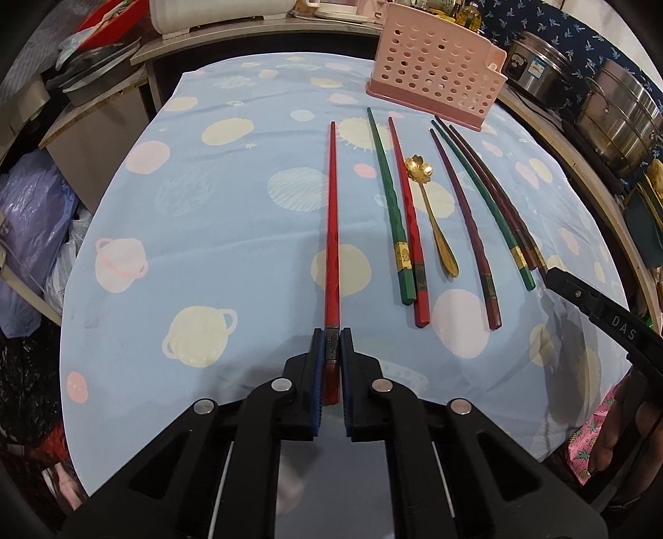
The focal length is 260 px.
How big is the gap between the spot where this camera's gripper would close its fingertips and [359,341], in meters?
0.015

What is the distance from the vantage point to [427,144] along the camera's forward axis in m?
0.241

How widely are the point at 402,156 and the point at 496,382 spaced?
0.657 ft

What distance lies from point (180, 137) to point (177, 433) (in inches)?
10.01

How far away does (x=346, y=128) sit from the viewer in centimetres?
22.9

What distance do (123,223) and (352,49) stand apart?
0.837m

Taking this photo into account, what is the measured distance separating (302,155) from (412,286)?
0.137 m

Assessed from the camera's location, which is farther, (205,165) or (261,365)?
(205,165)

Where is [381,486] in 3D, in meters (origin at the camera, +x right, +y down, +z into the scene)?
(0.025, 0.110, 0.093)

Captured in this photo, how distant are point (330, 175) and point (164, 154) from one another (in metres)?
0.157

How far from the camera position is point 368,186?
0.189 metres

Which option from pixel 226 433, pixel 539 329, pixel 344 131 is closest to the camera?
pixel 226 433

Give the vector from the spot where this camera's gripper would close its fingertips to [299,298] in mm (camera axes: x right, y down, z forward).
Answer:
(-17, -19, 8)

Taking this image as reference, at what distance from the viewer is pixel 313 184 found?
18.2cm

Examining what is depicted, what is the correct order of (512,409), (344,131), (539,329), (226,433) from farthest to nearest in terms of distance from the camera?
(344,131)
(539,329)
(512,409)
(226,433)

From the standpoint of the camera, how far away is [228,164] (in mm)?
182

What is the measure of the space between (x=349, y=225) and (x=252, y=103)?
0.675 feet

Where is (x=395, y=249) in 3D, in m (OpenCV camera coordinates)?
(0.041, -0.013, 0.160)

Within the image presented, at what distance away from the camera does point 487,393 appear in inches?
4.78

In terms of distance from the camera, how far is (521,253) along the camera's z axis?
177mm

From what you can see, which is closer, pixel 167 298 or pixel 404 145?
pixel 167 298

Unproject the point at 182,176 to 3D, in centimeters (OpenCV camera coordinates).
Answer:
(-12.1, -7.5, 17.1)

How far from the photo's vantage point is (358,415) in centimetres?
6.2

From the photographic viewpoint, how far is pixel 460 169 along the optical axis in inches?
8.97

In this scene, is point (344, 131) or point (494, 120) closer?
point (344, 131)

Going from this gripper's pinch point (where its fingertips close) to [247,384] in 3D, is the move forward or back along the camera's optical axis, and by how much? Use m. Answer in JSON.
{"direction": "back", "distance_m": 0.018}

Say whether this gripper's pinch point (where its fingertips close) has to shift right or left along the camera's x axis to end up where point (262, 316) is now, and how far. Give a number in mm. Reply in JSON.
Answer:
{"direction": "left", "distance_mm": 37}
